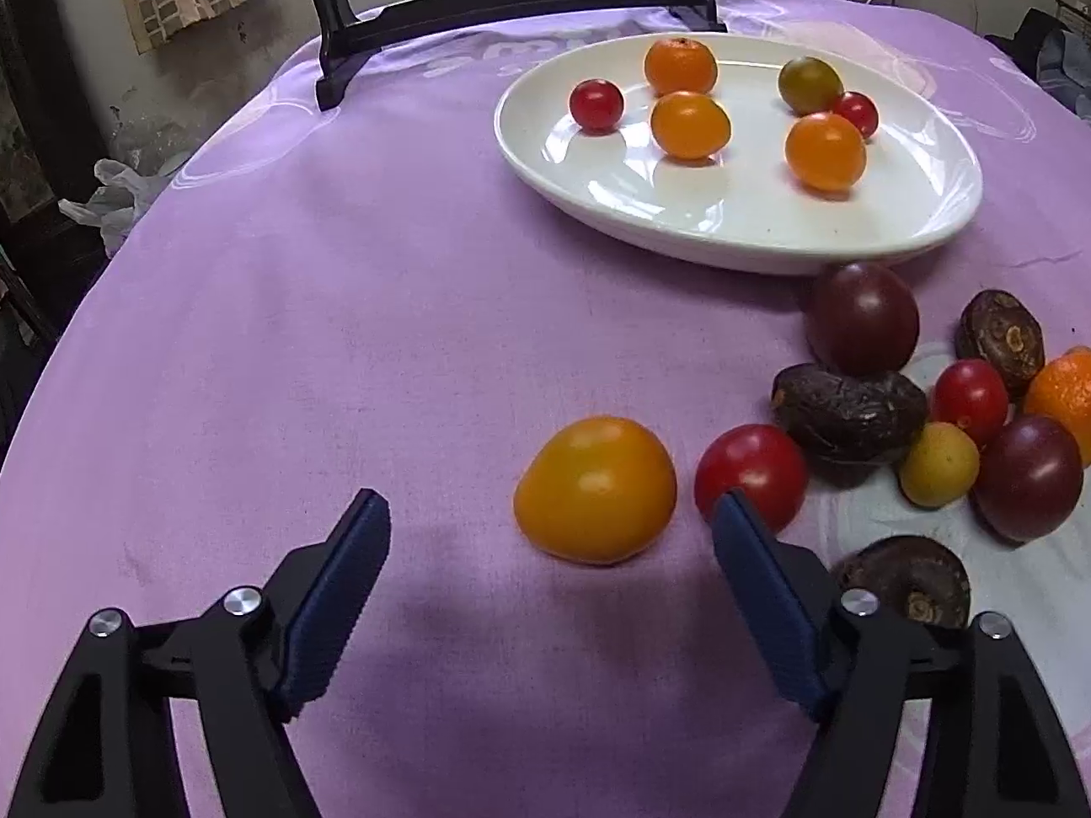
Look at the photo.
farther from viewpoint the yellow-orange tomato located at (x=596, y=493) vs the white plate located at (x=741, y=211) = The white plate
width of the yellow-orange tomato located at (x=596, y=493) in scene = 40 millimetres
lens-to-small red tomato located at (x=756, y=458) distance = 121 millimetres
